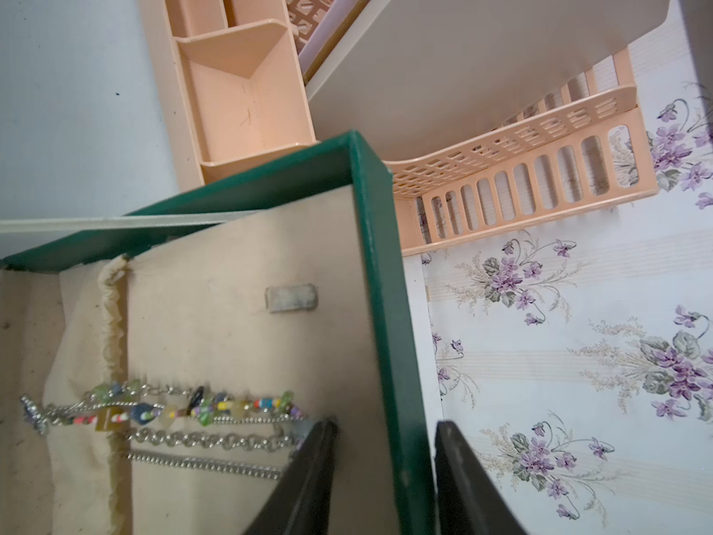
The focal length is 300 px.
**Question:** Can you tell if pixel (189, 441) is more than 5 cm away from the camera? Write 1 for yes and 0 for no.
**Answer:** 1

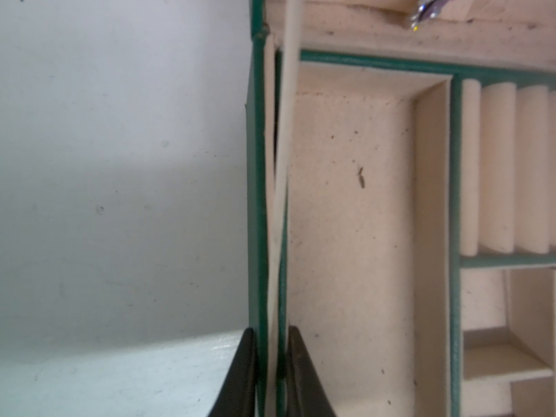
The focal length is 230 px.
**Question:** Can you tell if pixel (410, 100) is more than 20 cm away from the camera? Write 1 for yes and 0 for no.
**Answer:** 0

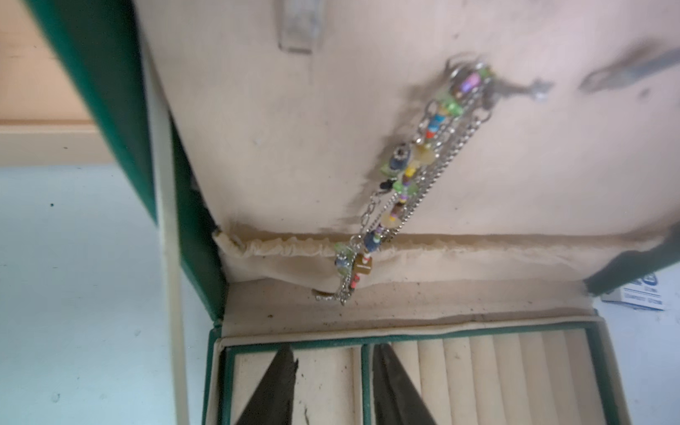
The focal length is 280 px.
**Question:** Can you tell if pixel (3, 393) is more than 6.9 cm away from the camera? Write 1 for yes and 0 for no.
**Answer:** 1

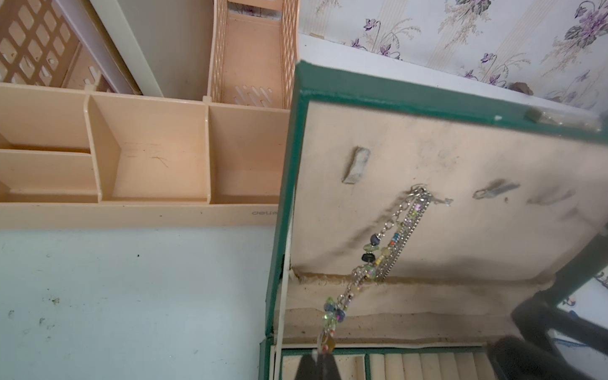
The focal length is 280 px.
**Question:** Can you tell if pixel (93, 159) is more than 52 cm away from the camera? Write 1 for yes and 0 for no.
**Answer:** 0

